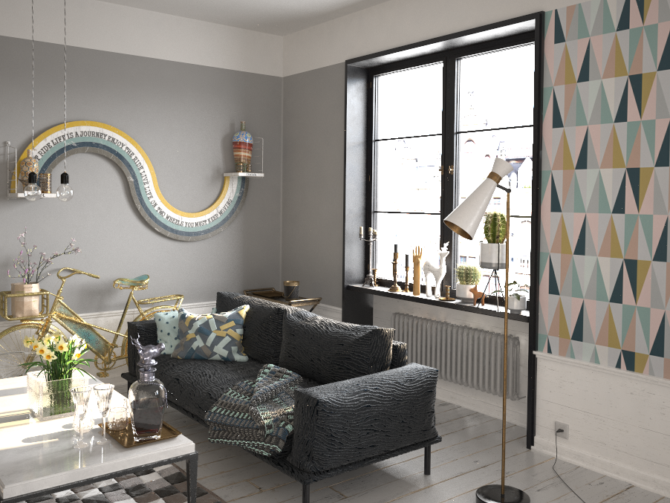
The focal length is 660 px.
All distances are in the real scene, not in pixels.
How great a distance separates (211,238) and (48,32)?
2.06 meters

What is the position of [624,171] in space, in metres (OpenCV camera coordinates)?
(1.56, -0.43, 3.55)

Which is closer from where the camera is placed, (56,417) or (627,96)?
(56,417)

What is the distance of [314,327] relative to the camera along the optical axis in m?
3.98

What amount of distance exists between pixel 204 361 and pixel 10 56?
257 cm

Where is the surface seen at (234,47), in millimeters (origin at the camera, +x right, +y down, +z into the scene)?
(-886, -1791, 5686)

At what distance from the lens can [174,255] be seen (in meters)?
5.48

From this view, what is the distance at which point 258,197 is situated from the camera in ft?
19.5

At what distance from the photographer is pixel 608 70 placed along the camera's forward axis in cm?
358

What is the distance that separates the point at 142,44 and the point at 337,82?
5.26 ft

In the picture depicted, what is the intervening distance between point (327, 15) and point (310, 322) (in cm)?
265

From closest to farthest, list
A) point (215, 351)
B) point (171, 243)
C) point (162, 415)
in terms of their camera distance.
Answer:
point (162, 415) < point (215, 351) < point (171, 243)

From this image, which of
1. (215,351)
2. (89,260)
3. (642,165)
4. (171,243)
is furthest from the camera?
(171,243)

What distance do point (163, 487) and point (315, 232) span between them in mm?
2795

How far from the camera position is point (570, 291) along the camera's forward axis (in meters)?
3.84

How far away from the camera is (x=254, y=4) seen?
4.99 m

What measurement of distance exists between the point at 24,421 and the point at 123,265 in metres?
2.44

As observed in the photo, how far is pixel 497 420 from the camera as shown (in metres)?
4.56

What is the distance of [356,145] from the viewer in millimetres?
5357

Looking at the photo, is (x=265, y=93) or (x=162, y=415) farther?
(x=265, y=93)

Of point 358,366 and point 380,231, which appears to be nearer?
point 358,366

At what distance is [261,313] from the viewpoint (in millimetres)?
4410

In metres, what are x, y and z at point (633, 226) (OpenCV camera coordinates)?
(1.59, -0.14, 3.53)
